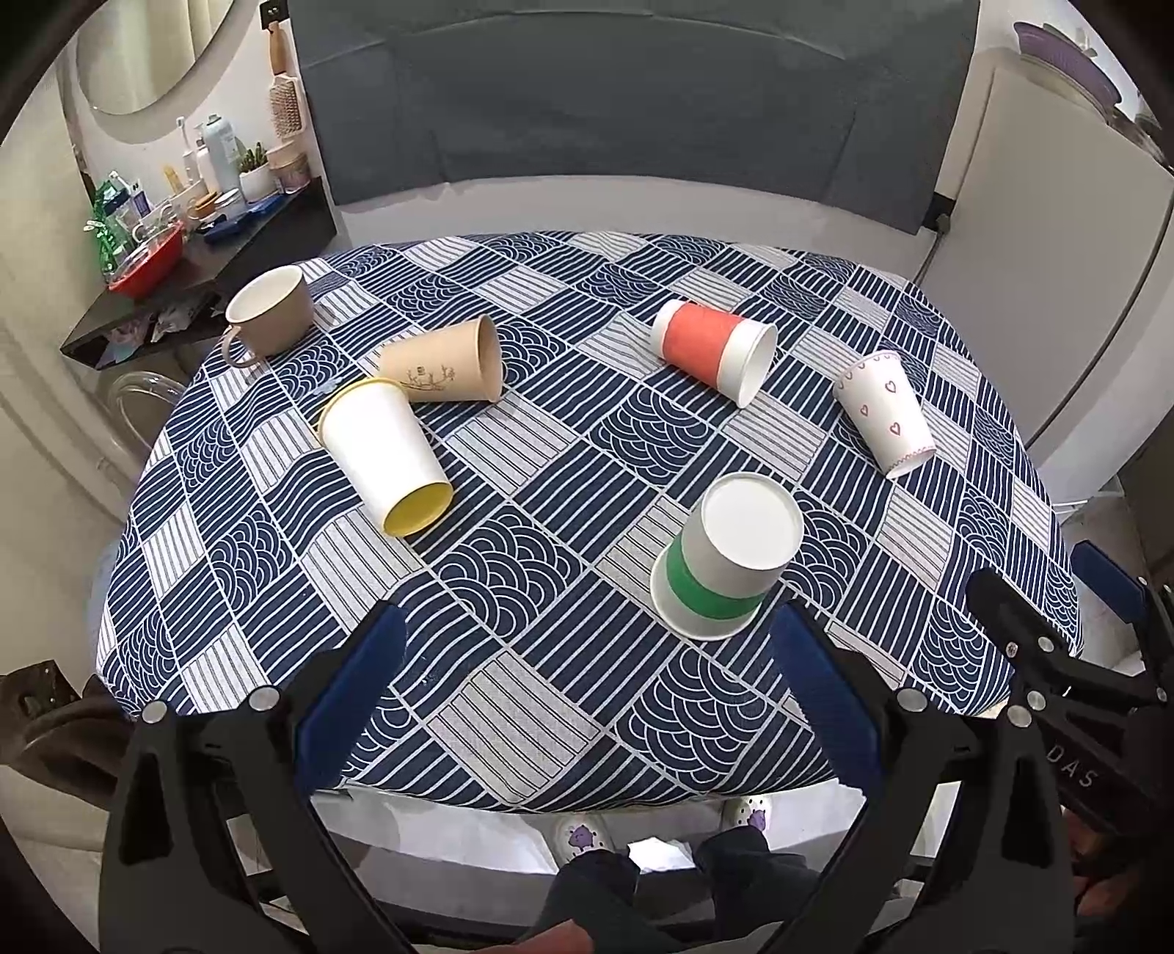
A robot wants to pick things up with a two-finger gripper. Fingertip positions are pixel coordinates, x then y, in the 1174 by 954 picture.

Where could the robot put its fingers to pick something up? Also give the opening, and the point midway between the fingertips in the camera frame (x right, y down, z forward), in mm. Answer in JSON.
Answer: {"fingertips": [[341, 505], [444, 429]], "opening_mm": 87, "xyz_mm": [-126, -8, 280]}

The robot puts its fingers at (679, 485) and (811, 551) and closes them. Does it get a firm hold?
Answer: Yes

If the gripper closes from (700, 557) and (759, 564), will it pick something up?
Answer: No

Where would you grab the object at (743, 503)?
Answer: [[671, 513], [787, 598]]

